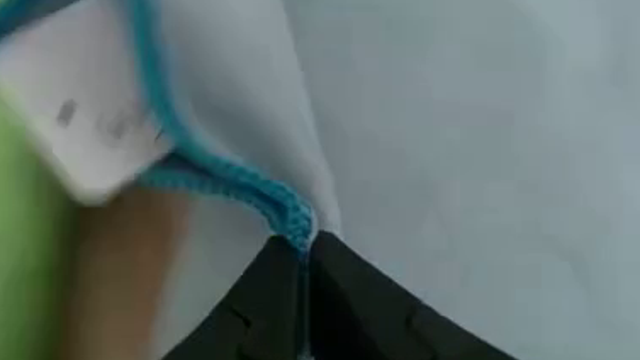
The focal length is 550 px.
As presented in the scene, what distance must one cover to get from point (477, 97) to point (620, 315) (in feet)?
0.20

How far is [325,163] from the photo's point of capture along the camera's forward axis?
0.457ft

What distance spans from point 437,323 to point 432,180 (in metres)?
0.07

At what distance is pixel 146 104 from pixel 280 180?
35mm

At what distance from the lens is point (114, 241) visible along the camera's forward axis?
0.457 feet

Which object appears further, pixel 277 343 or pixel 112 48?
pixel 112 48

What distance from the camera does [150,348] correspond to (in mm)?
140

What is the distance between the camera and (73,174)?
11.0 centimetres

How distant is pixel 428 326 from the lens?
70 mm

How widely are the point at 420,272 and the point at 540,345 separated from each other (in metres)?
0.03

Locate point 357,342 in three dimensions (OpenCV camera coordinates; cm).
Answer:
(0.4, 2.1, 7.2)

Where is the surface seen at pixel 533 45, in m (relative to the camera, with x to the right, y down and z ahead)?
(0.051, -0.033, 0.141)

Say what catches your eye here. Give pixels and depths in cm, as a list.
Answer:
- white tag (84, 118): 11.1 cm

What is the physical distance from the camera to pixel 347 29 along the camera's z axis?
0.14m

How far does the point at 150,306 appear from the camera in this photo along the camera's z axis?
0.14 m

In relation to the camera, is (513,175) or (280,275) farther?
(513,175)

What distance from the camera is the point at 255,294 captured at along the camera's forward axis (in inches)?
3.05

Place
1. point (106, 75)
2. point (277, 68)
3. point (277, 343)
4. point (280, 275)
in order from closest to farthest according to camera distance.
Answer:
point (277, 343) < point (280, 275) < point (106, 75) < point (277, 68)
